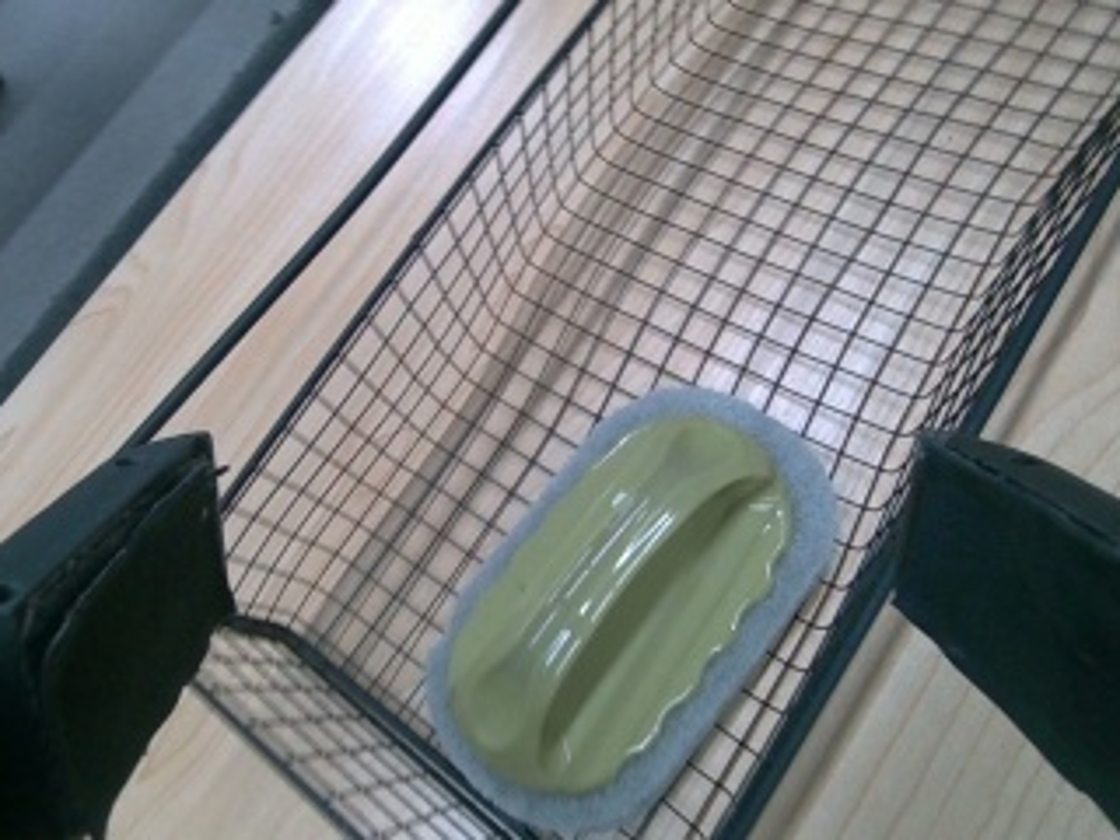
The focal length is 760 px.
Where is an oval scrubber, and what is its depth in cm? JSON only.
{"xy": [628, 603], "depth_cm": 19.7}
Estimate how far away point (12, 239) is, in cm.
133.7
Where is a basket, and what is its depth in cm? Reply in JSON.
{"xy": [771, 208], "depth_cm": 27.9}
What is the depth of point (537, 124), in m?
0.316
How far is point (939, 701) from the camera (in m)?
0.207
